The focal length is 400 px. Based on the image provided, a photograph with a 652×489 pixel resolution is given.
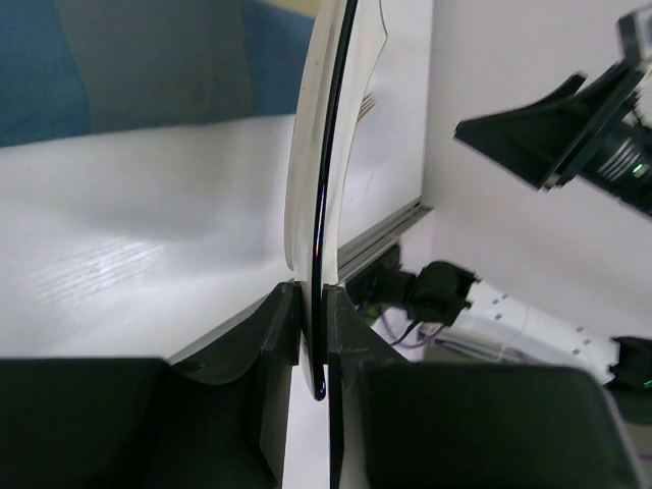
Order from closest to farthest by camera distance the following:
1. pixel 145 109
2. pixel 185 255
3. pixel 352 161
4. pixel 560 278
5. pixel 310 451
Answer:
pixel 145 109 → pixel 185 255 → pixel 352 161 → pixel 310 451 → pixel 560 278

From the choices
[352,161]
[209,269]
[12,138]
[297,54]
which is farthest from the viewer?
[352,161]

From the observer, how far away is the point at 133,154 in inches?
10.46

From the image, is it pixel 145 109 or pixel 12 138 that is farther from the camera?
pixel 145 109

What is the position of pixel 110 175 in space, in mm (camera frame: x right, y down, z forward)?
(-138, -47, 255)

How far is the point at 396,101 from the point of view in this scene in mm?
609

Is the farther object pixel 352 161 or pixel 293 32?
pixel 352 161

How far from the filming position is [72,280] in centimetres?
24.7

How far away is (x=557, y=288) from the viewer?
2.523 ft

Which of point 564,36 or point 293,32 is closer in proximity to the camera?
point 293,32

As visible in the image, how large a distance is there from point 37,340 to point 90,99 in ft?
0.48

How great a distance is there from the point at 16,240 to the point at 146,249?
8.1cm

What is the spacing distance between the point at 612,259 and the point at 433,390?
83.6cm

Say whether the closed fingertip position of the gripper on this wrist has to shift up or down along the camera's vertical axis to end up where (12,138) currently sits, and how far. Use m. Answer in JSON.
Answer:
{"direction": "up", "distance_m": 0.073}

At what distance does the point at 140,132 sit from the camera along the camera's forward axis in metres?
0.26

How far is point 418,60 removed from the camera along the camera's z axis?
64.9 centimetres

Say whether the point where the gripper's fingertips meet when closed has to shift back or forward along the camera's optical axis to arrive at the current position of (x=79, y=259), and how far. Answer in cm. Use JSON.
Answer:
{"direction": "forward", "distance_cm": 9.8}

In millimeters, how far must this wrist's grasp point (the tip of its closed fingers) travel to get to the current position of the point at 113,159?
182

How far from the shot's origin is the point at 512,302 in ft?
1.77

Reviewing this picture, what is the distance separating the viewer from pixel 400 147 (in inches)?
25.76

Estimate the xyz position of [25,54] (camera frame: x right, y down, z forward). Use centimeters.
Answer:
(-15.1, -9.8, 20.0)

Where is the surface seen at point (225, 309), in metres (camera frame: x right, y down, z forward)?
(-0.093, 0.056, 0.371)

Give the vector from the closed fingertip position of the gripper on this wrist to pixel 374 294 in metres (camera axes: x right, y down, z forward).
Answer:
(0.081, 0.056, 0.473)

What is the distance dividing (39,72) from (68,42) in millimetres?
24

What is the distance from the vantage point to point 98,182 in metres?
0.25

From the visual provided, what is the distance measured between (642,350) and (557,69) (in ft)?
1.48

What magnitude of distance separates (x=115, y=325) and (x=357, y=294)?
1.214 feet
